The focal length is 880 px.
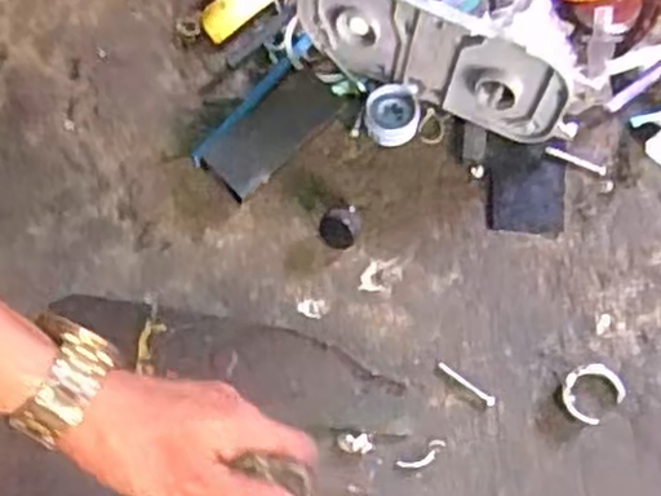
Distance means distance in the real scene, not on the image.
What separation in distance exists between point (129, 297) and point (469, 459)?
0.251 metres

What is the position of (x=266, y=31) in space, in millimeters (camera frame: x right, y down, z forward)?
(-46, -151, 651)

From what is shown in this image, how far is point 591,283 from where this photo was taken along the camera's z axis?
0.579 m

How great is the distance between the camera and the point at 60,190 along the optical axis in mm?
624

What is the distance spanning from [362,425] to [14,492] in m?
0.224

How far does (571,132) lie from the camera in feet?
1.972

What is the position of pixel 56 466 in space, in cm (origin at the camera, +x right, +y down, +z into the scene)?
(-17.3, 13.8, 54.2)

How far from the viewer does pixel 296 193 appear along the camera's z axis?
619mm

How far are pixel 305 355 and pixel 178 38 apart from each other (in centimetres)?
26.2

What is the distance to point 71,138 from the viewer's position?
0.637m

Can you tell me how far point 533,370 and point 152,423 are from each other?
0.265 m

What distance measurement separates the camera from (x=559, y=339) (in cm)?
56.8

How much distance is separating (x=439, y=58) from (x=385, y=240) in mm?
122

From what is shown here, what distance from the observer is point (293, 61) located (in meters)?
0.646

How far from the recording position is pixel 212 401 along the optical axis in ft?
1.394

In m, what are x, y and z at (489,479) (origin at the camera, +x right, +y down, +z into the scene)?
(0.099, 0.144, 0.536)

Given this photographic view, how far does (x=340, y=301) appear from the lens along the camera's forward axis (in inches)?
23.09
